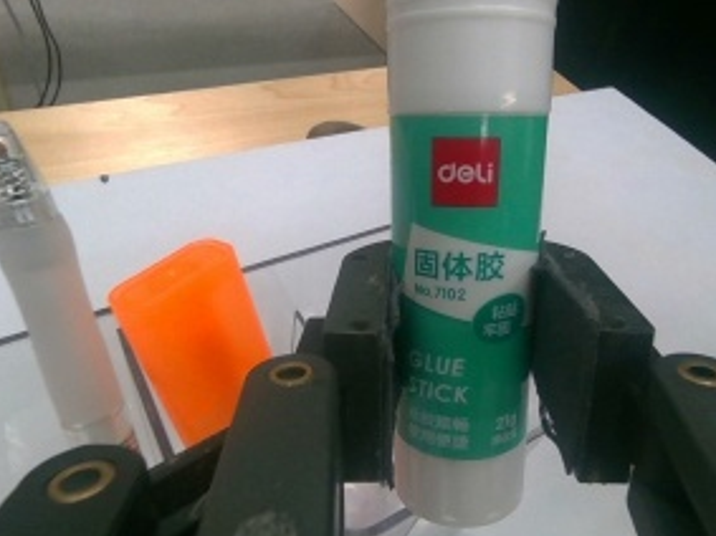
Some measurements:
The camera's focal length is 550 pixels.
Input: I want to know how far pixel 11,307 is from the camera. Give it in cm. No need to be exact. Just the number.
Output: 23
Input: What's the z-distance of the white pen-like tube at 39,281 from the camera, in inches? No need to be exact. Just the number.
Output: 4
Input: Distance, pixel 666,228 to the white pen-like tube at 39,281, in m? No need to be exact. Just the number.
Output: 0.34
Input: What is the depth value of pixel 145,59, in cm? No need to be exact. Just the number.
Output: 162
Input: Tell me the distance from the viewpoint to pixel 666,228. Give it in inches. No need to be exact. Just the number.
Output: 13
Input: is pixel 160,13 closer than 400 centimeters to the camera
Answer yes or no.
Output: yes
